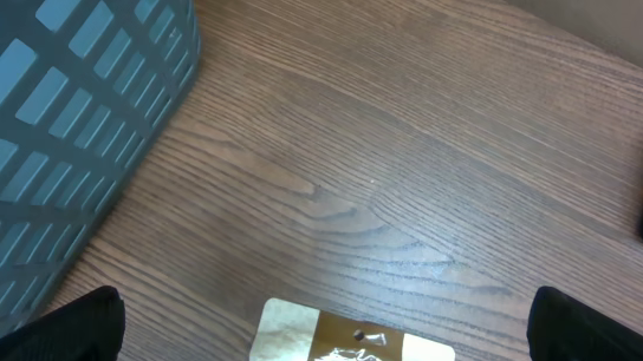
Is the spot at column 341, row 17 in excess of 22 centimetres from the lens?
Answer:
Yep.
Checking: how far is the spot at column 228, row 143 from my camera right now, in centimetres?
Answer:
It's about 33 centimetres away.
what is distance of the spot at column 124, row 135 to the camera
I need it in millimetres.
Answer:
That's 255 millimetres.
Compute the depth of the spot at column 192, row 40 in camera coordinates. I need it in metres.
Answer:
0.29 metres, roughly.
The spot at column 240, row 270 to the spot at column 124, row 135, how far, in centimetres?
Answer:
About 14 centimetres apart.
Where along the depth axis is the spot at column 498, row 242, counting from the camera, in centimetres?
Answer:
I'd say 33 centimetres.
